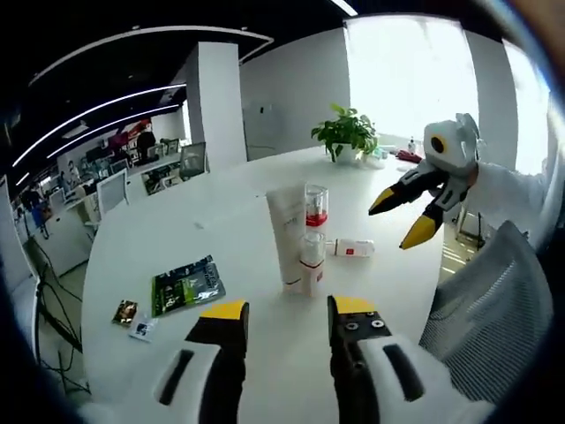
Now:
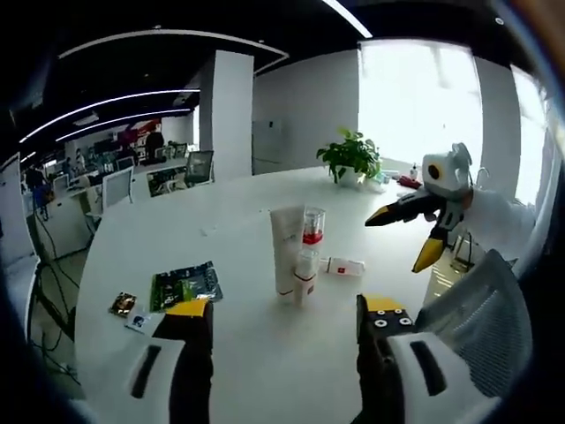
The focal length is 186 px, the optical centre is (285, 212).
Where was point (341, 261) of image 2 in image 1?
[348, 241]
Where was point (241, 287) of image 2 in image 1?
[244, 280]
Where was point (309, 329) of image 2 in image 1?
[321, 320]
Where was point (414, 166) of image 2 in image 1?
[412, 140]
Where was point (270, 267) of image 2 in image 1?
[273, 255]
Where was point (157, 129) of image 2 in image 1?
[147, 129]
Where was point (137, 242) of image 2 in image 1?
[134, 244]
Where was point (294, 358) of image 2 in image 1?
[308, 353]
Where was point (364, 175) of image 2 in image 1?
[361, 151]
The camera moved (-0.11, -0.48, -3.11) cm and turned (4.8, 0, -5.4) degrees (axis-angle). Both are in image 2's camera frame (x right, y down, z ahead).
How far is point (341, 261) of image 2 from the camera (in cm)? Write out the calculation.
Same point in image 1: (348, 241)
Lens distortion: small
Corrected for the turn = (348, 241) rotated by (-4.8, 0, 5.4) degrees = (345, 263)
Shift in x = 345 - 341 = 4 px, too small to triangulate
Depth by eye ≈ 38.7 cm
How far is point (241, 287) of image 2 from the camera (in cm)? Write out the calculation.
Same point in image 1: (244, 280)
Lens distortion: too large to triangulate
Depth by eye ≈ 34.6 cm
